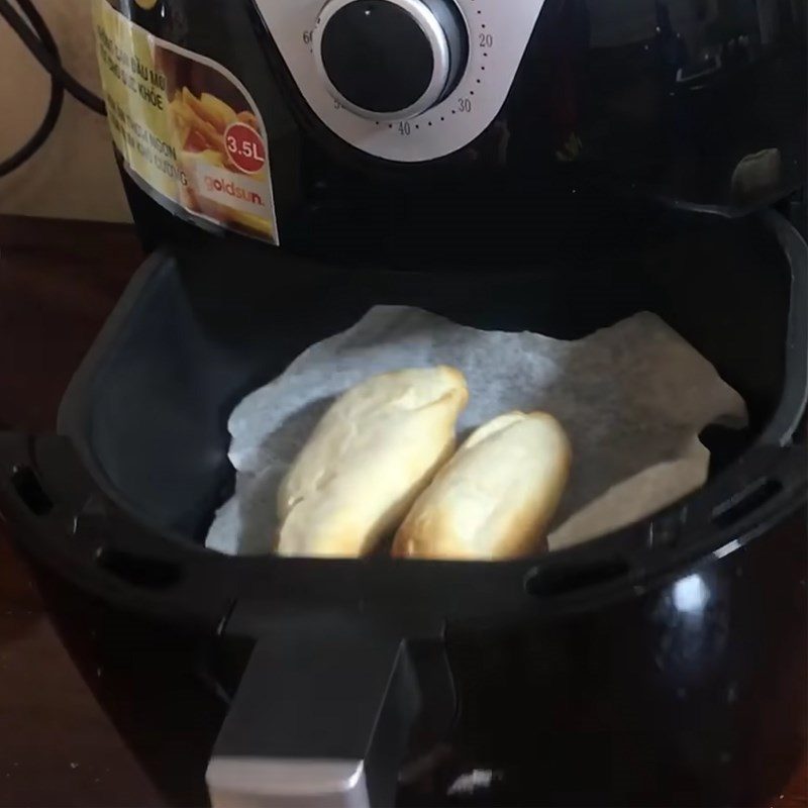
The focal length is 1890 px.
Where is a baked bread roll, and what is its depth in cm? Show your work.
Pixel: (370, 462)
Endpoints: (285, 554), (452, 369)
Span in pixels = √((452 - 285)² + (554 - 369)²) = 249 px
Real span ≈ 8.2 cm
Depth = focal length × real span / span in pixels = 1890 × 8.2 / 249 = 62.2 cm
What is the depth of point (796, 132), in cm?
59.3
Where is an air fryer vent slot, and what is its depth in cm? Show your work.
Pixel: (573, 577)
Endpoints: (524, 586), (628, 567)
Span in pixels = √((628 - 524)² + (586 - 567)²) = 106 px
Real span ≈ 2.8 cm
Depth = focal length × real span / span in pixels = 1890 × 2.8 / 106 = 49.9 cm
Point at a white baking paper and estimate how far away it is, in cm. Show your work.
Pixel: (574, 383)
Endpoints: (230, 423), (743, 403)
Span in pixels = √((743 - 230)² + (423 - 403)²) = 513 px
Real span ≈ 18.1 cm
Depth = focal length × real span / span in pixels = 1890 × 18.1 / 513 = 66.7 cm
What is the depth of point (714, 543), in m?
0.506
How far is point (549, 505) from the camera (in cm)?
60.9
